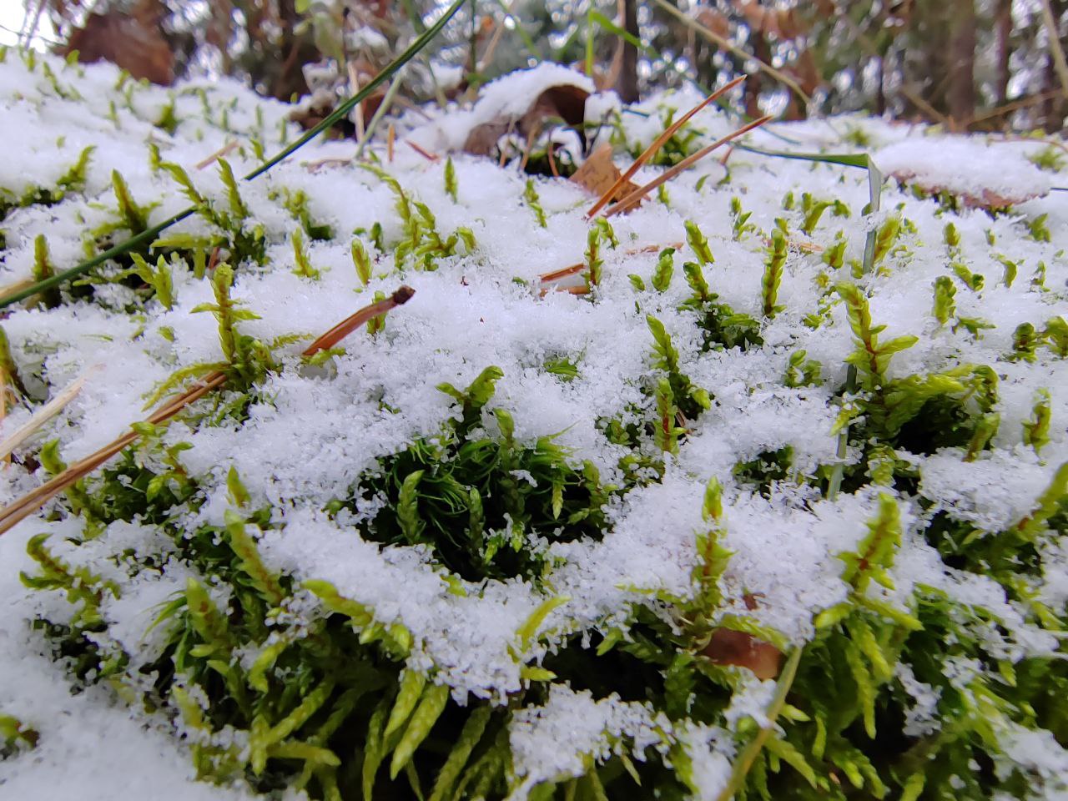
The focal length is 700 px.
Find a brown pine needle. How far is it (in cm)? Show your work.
Location: (679, 168)
Edges: (605, 214), (769, 114)
Span in pixels = √((769 − 605)² + (214 − 114)²) = 192 px
Physical span ≈ 3.6 cm
Distance from the camera = focal length × physical span ÷ span in pixels = 700 × 3.6 ÷ 192 = 13.1 cm
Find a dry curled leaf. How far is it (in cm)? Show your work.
Location: (532, 118)
Edges: (464, 147), (588, 95)
Span in pixels = √((588 − 464)² + (147 − 95)²) = 134 px
Physical span ≈ 3.3 cm
Distance from the camera = focal length × physical span ÷ span in pixels = 700 × 3.3 ÷ 134 = 17.2 cm
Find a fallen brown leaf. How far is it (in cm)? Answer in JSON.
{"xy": [744, 652], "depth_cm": 8.0}
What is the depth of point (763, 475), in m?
0.090
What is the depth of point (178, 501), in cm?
8.8
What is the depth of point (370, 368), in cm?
9.3
